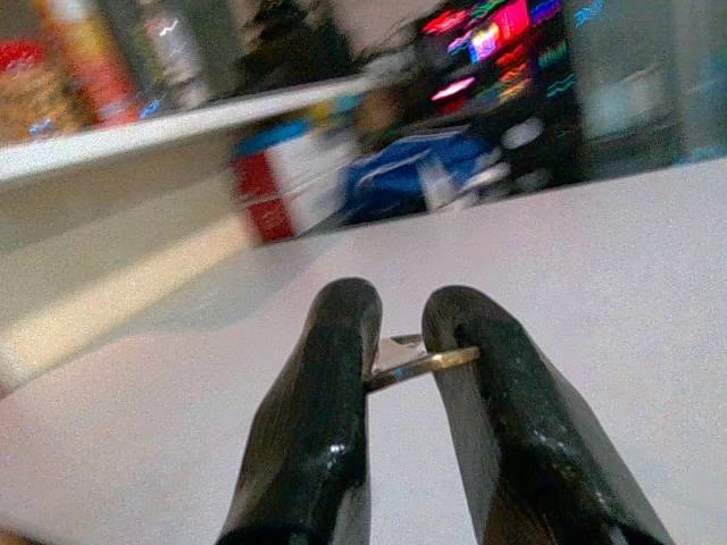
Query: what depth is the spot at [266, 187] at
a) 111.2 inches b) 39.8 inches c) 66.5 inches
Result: b
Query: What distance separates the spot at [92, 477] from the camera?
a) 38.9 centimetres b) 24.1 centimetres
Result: a
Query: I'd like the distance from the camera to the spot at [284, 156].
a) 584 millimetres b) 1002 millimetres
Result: b
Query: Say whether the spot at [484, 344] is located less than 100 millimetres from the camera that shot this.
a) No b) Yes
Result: b
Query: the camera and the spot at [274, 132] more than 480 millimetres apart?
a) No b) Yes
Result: b
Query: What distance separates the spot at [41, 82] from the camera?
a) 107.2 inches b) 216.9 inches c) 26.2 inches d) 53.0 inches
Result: c
